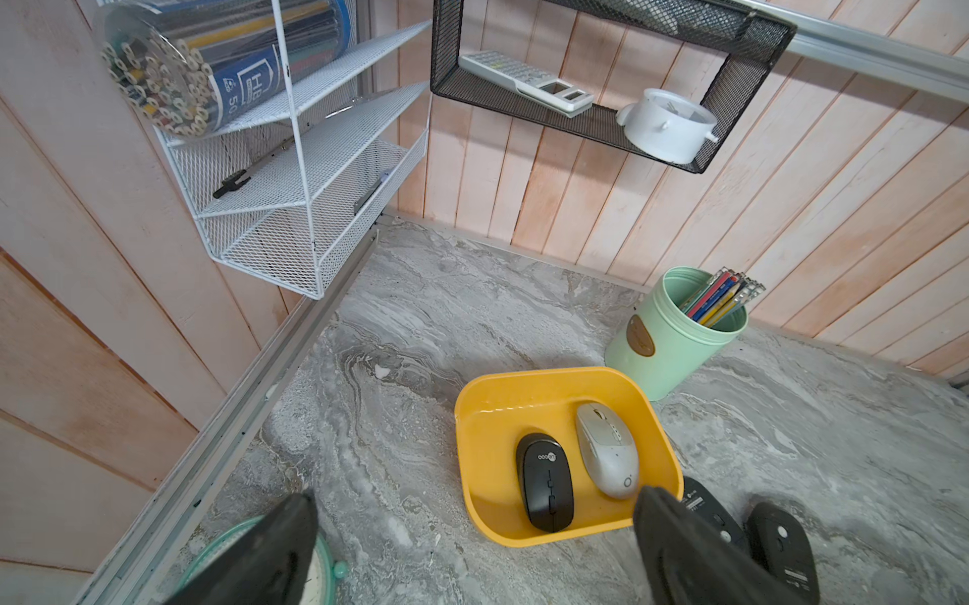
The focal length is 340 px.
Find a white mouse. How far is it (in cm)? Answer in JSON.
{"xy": [610, 457], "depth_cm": 38.0}
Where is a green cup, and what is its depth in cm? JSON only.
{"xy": [664, 345], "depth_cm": 40.9}
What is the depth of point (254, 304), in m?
0.449
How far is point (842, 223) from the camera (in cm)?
51.0
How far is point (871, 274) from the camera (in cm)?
55.0
